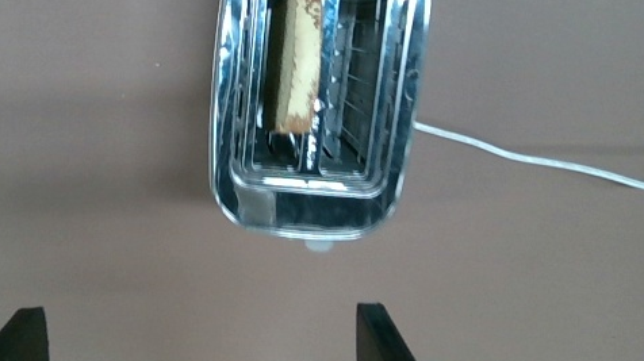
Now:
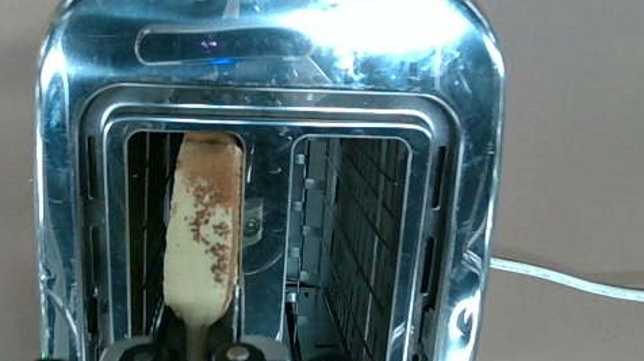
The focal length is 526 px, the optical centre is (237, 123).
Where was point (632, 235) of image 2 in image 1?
[531, 121]
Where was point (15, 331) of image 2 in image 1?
[133, 167]
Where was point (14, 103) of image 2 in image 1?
[150, 14]
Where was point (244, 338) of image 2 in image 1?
on the gripper
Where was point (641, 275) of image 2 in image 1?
[537, 148]
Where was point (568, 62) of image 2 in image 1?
[492, 7]
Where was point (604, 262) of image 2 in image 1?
[514, 138]
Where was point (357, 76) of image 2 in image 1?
out of view
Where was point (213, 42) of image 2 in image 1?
out of view
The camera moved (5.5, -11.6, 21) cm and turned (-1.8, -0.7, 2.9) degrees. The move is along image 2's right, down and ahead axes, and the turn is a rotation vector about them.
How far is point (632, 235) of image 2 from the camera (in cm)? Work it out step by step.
Same point in image 1: (531, 121)
Lens distortion: small
Without the rotation = (531, 121) rotated by (1.8, 0.7, -2.9) degrees = (539, 89)
Disparity in y = 89 - 235 = -146 px
Pixels from centre = 89 - 123 = -34 px
Depth = (focal length * move down - pixels from centre * move ahead) / disparity = (526 * (-11.6) - (-34) * 21) / (-146) = (-6101.6 - (-714)) / (-146) = -5387.6 / (-146) = 36.9 cm
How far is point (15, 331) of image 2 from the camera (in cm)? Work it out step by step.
Same point in image 1: (133, 167)
Lens distortion: small
Without the rotation = (133, 167) rotated by (1.8, 0.7, -2.9) degrees = (142, 155)
Disparity in y = 155 - 331 = -176 px
Pixels from centre = 155 - 123 = 32 px
Depth = (focal length * move down - pixels from centre * move ahead) / disparity = (526 * (-11.6) - 32 * 21) / (-176) = (-6101.6 - 672) / (-176) = -6773.6 / (-176) = 38.5 cm
